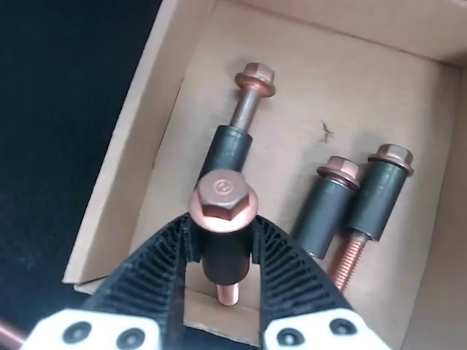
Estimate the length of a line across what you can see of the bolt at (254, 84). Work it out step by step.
Physical span ≈ 3.0 cm
Endpoints: (250, 124), (257, 63)
Span in the image = √((257 − 250)² + (124 − 63)²) = 61 px
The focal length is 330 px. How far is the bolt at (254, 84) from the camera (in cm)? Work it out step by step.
Depth = focal length × physical span ÷ span in the image = 330 × 3.0 ÷ 61 = 16.2 cm
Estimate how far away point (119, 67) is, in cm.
17.5
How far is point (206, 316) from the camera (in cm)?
13.3
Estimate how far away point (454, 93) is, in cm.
17.0
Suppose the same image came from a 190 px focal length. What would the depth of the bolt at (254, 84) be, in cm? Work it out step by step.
Depth = focal length × physical span ÷ span in the image = 190 × 3.0 ÷ 61 = 9.3 cm
